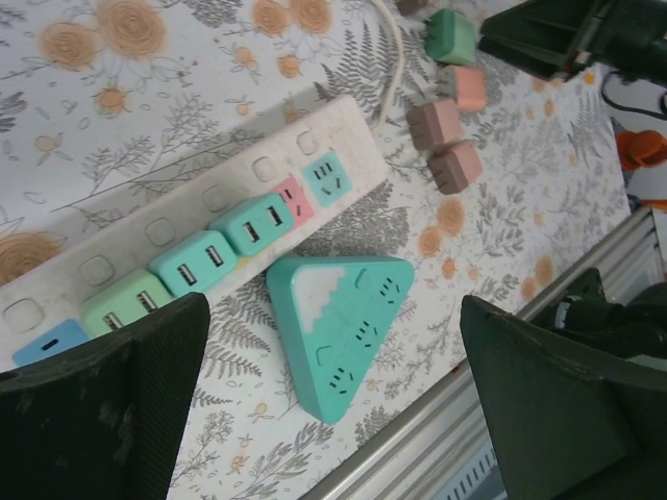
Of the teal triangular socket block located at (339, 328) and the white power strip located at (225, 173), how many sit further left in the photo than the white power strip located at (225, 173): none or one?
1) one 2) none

2)

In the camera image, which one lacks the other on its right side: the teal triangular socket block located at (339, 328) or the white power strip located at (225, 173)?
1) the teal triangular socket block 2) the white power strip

1)

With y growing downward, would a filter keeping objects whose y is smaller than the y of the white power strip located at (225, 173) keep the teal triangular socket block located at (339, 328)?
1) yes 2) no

2)

